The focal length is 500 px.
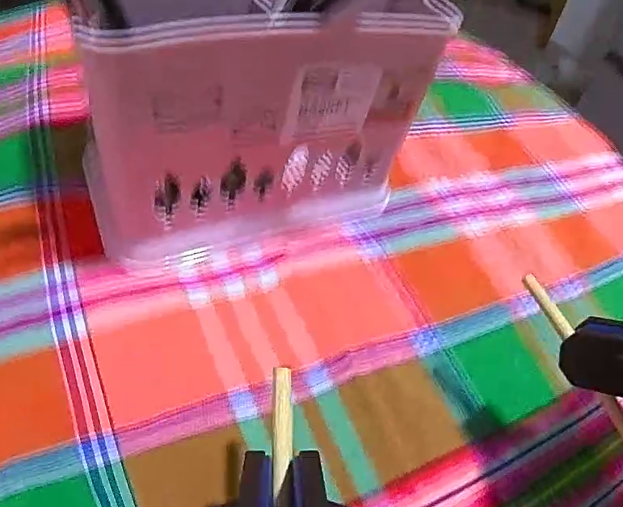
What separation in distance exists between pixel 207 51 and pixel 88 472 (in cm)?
14.5

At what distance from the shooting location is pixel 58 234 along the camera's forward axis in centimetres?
20.9

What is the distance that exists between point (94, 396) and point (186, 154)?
9.6 centimetres

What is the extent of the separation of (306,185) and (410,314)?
0.244 feet

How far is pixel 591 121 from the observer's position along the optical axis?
3.381 feet

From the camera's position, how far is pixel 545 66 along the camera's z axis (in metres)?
2.464

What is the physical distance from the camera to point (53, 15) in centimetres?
38.7

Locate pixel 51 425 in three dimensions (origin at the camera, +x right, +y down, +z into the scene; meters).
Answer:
(-0.094, 0.059, 0.154)

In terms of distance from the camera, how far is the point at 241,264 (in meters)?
0.217

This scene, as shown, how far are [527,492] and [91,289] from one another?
0.199 meters

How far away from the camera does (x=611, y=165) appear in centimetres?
34.1

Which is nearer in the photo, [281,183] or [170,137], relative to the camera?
[170,137]

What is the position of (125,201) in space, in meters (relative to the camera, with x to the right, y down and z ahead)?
(-0.071, -0.022, 0.184)

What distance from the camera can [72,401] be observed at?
0.529ft

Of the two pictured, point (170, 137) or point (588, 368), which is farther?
point (170, 137)

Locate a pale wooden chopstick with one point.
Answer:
(282, 419)

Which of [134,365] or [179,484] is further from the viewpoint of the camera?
[134,365]

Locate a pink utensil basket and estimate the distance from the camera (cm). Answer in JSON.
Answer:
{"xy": [258, 112], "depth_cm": 17.8}

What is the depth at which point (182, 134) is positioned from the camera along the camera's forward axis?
17.0 centimetres
